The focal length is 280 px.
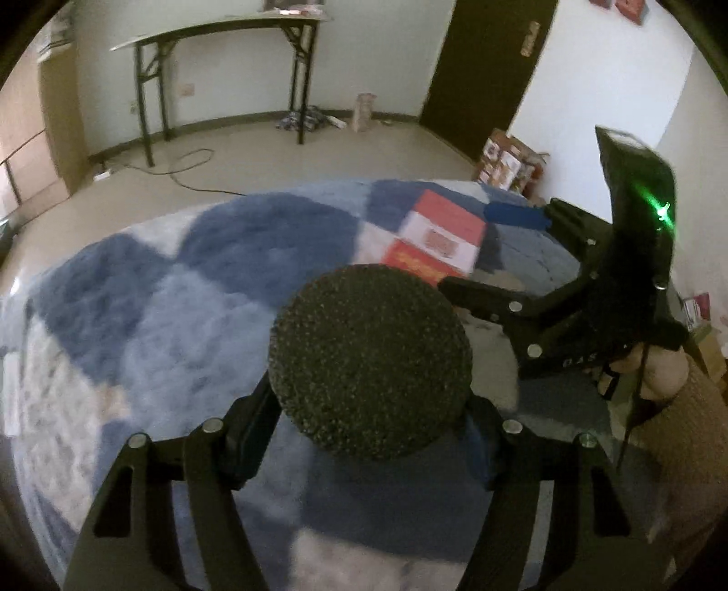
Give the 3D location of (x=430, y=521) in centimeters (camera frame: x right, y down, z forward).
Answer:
(3.9, 12.7, 11.2)

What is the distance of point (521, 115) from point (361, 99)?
3.599ft

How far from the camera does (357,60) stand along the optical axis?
58.23 inches

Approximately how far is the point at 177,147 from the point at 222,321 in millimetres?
1728

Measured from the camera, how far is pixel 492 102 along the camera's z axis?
57.61 inches

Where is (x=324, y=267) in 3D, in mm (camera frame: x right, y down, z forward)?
(-25, -19, 193)

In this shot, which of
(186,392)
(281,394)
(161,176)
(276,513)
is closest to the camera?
(281,394)

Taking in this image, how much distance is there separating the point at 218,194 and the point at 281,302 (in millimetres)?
1109

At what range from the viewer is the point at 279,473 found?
0.12 m

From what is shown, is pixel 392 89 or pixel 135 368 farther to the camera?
pixel 392 89

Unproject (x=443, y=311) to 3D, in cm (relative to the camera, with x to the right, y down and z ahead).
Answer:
(2.8, 0.6, 9.0)

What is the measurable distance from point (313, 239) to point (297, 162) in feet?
4.20

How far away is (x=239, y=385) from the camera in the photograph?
0.14m

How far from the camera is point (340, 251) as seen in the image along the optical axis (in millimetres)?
204

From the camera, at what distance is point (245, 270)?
178 mm

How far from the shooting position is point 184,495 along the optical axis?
0.295ft

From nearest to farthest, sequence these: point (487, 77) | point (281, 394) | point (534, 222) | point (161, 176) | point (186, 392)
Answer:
point (281, 394) < point (186, 392) < point (534, 222) < point (161, 176) < point (487, 77)

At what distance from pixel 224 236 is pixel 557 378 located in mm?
292

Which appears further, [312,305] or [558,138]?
[558,138]

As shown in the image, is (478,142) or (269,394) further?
(478,142)

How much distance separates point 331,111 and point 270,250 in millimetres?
2076

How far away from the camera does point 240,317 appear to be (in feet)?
0.52

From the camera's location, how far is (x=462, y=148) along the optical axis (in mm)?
1876
